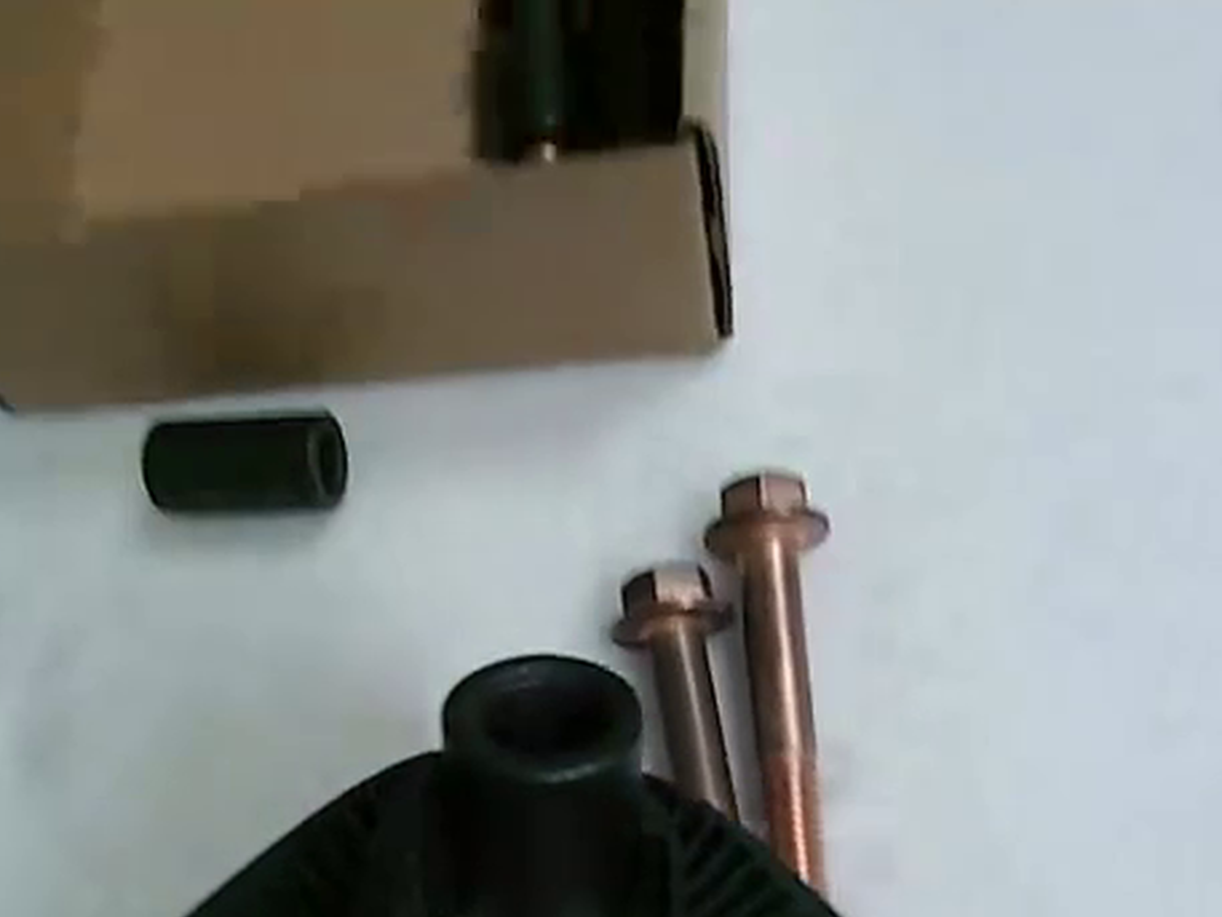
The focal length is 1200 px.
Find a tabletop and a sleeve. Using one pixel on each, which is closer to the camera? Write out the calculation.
Tabletop: pixel (1089, 388), depth ≈ 21.2 cm
Sleeve: pixel (541, 896), depth ≈ 12.2 cm
Comparison: 12.2 < 21.2
Closer: sleeve
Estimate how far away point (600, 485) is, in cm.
22.4
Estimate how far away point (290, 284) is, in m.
0.22
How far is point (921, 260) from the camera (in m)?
0.23
